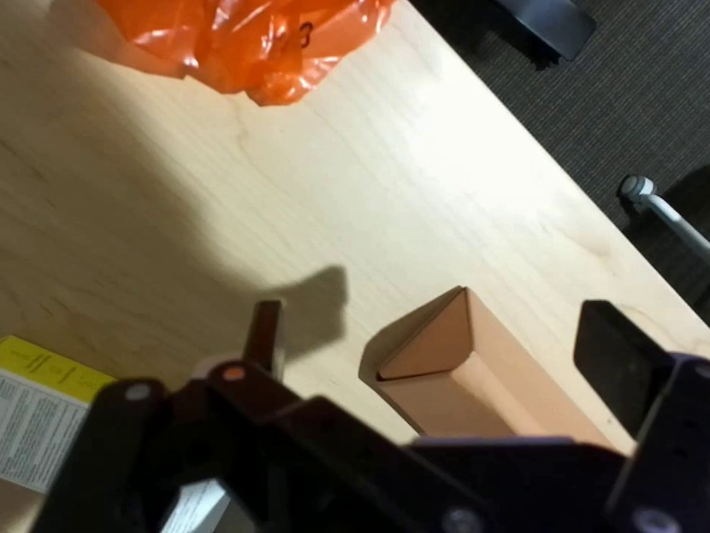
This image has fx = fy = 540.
Compute the depth of the case at (477,393) in camera coordinates. Measure in m.
Answer: I'd say 0.243 m.
